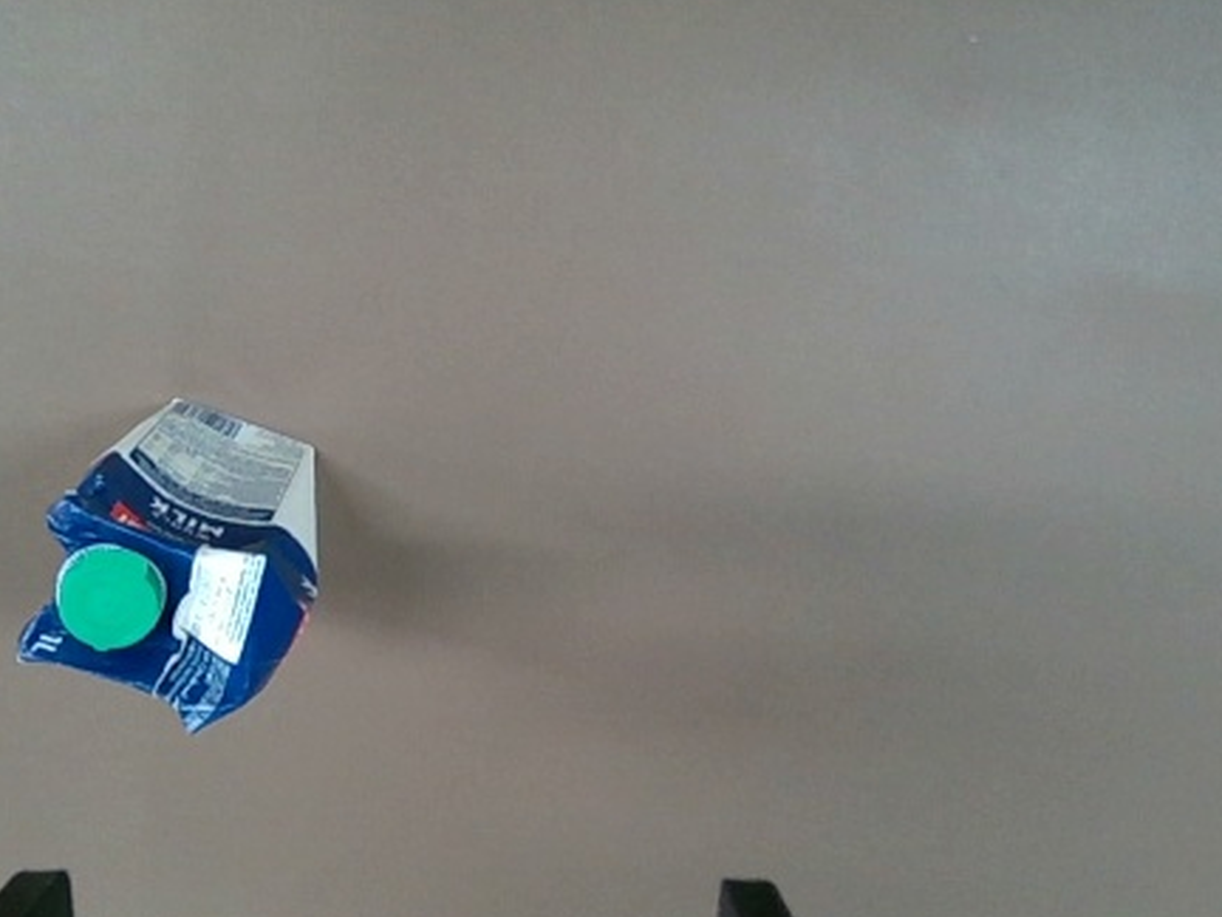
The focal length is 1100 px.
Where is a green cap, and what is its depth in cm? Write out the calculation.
Location: (111, 590)
Edge pixels: (57, 597), (165, 597)
Apparent size = 165 - 57 = 108 px
Physical size ≈ 3.3 cm
Depth = focal length * physical size / apparent size = 1100 * 3.3 / 108 = 33.6 cm
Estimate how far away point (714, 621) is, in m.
0.563
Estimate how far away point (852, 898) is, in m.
0.607
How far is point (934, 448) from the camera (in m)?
0.549
